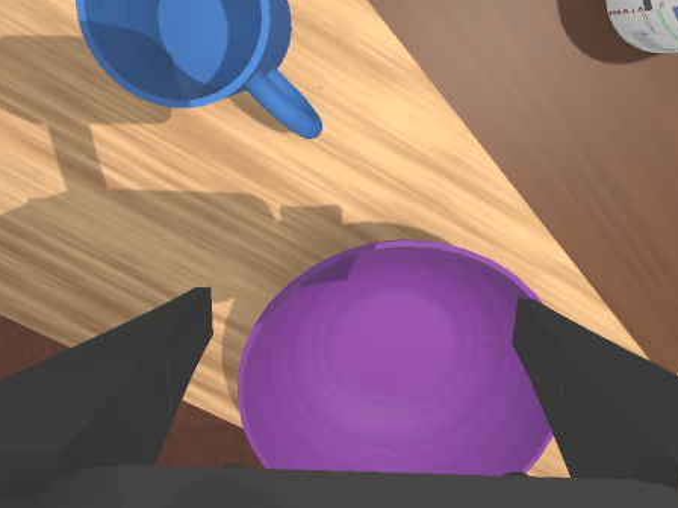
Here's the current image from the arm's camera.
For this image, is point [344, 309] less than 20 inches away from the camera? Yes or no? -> yes
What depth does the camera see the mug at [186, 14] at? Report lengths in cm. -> That's 26.5 centimeters.
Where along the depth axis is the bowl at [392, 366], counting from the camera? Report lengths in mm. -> Around 338 millimeters.
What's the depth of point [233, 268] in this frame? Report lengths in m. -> About 0.319 meters from the camera.
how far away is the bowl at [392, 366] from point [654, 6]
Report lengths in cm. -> Close to 23.7 centimeters.
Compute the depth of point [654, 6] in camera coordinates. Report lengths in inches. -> I'd say 8.7 inches.
